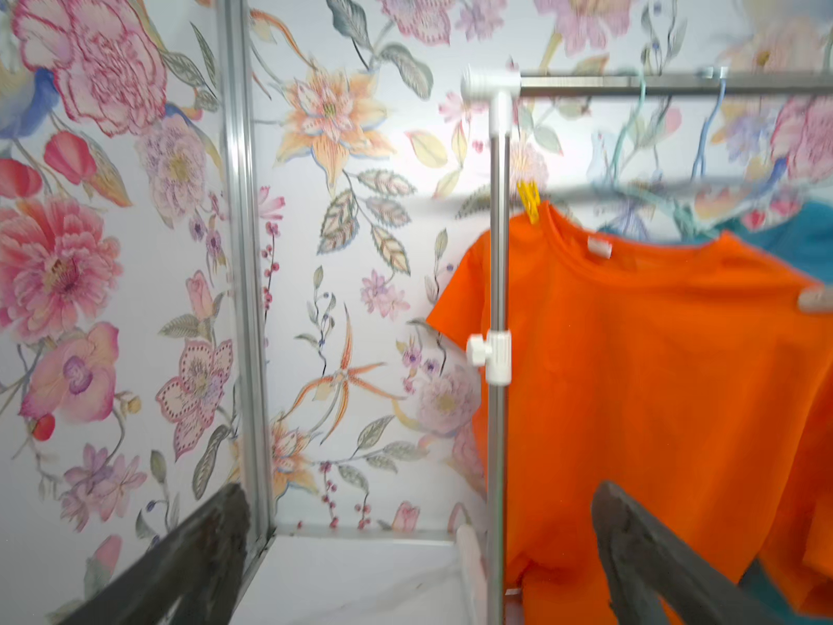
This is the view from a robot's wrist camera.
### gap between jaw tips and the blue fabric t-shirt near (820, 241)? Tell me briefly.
418 millimetres from the fingertips.

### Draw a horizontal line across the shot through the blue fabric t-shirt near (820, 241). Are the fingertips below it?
Yes.

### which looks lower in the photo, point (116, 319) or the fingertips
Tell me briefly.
In the photo, the fingertips appear lower than point (116, 319).

